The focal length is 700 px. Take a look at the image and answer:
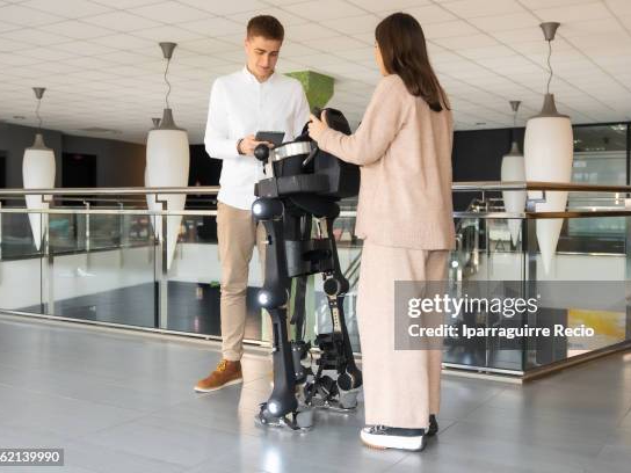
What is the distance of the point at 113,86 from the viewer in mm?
9333

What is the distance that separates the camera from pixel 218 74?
8.37 meters

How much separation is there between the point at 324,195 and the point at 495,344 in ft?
4.34

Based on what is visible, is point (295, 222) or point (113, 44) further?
point (113, 44)

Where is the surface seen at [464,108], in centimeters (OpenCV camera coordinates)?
(237, -204, 1115)

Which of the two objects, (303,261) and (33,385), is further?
(33,385)

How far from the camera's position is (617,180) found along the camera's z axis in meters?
13.8

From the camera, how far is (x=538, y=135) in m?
6.42

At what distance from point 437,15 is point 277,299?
12.8ft

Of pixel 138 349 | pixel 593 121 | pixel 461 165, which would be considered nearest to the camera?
pixel 138 349

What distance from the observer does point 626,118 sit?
1256 cm

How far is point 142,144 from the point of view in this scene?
18.7 metres

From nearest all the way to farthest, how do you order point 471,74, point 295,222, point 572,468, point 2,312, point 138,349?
point 572,468, point 295,222, point 138,349, point 2,312, point 471,74

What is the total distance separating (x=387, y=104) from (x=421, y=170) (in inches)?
9.1

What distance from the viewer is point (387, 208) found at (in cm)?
222

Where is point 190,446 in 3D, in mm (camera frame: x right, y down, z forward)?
(-412, 696, 2336)

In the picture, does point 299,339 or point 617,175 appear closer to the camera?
point 299,339

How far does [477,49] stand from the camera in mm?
6858

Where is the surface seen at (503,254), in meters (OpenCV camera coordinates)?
(0.94, 0.09, 3.47)

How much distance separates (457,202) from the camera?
1483 cm

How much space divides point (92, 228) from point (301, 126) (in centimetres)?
332

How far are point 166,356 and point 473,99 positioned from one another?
762 centimetres

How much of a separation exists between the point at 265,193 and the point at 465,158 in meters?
13.2
